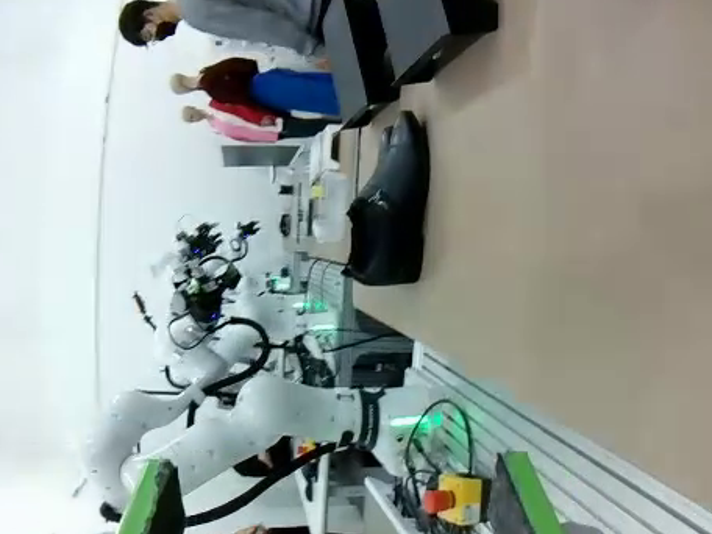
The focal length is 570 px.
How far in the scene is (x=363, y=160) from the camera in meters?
1.279

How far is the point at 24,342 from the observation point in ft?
14.937

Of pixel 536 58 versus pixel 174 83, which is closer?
pixel 536 58

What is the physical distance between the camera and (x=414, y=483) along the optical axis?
103.3 centimetres

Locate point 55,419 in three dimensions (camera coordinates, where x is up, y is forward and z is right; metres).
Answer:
(-1.384, 4.596, -2.790)

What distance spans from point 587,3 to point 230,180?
519.3cm

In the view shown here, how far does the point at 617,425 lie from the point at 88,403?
5260 mm

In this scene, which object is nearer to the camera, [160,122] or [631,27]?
[631,27]

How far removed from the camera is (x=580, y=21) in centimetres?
44.5

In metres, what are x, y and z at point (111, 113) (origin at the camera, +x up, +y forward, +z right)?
(1.531, 4.993, -2.333)

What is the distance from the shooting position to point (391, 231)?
0.819 meters

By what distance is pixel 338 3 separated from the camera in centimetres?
101.6

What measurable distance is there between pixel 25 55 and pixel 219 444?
5.403 m

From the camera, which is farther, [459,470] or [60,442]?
[60,442]

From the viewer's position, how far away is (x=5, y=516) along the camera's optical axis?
3.451m

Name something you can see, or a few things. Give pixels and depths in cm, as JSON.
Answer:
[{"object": "shoes", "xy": [392, 210], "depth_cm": 82.0}]

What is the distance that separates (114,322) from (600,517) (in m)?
5.091

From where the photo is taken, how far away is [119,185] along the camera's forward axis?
16.392ft
